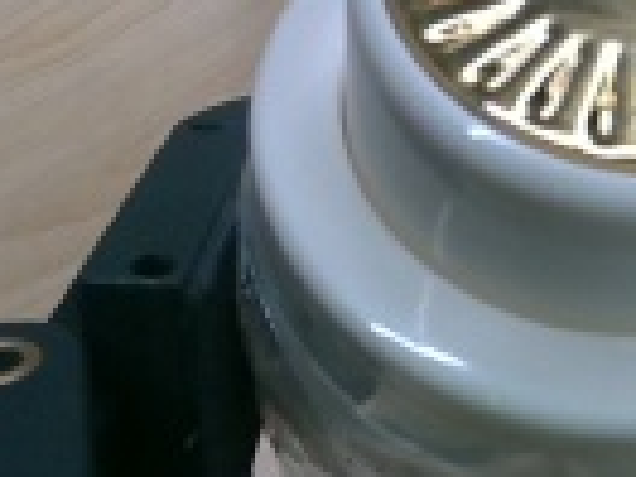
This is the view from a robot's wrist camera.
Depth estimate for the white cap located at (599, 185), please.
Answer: 5.4 cm
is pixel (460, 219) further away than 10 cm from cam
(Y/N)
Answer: N
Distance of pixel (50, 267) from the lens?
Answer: 26.4 cm
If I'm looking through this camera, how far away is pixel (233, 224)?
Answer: 8.4 cm
